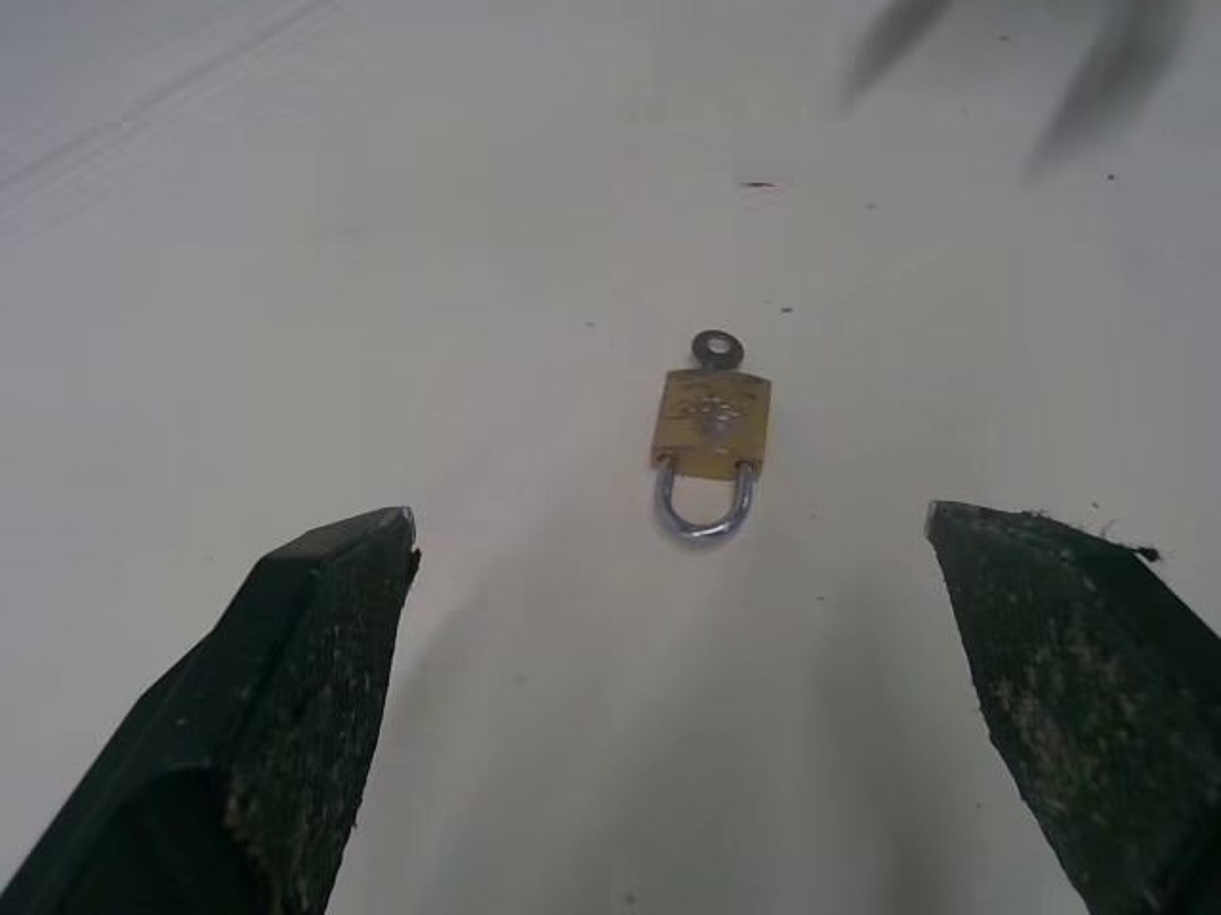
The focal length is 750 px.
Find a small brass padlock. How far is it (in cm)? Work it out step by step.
Position in the image: (710, 437)
Edge pixels: (656, 425), (764, 448)
Size in the image = √((764 - 656)² + (448 - 425)²) = 110 px
Real size ≈ 2.3 cm
Depth = focal length × real size / size in the image = 750 × 2.3 / 110 = 15.7 cm
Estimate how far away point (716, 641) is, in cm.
13.3
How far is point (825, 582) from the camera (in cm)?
13.7
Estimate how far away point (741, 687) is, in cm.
12.8
